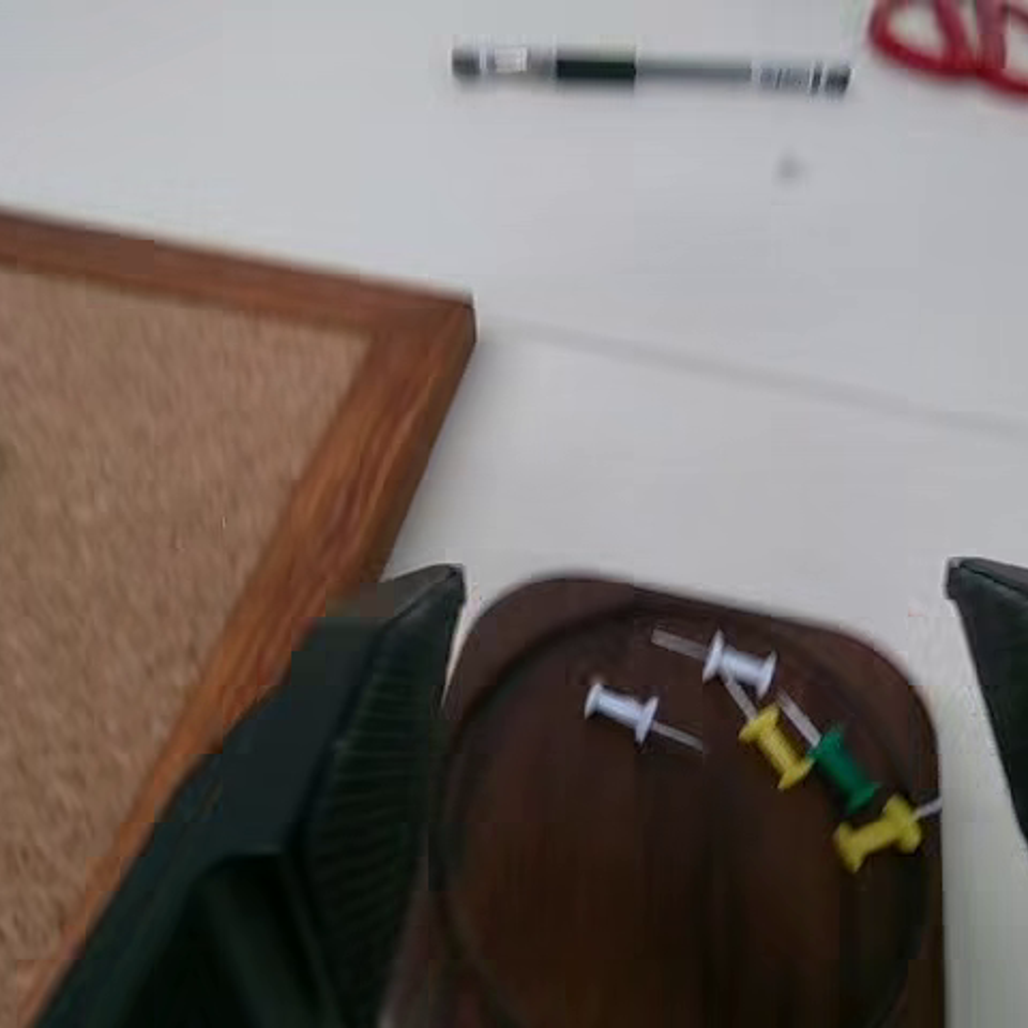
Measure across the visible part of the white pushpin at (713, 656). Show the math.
True size ≈ 2.4 cm
Edges: (653, 635), (772, 677)
Size in the image = sqrt((772 - 653)^2 + (677 - 635)^2) = 126 px
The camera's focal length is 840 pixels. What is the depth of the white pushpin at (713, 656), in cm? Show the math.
Depth = focal length * true size / size in the image = 840 * 2.4 / 126 = 16.0 cm
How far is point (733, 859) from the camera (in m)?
0.140
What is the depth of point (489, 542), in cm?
18.2
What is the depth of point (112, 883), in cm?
12.6
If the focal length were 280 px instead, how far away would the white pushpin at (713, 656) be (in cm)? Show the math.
Depth = focal length * true size / size in the image = 280 * 2.4 / 126 = 5.3 cm
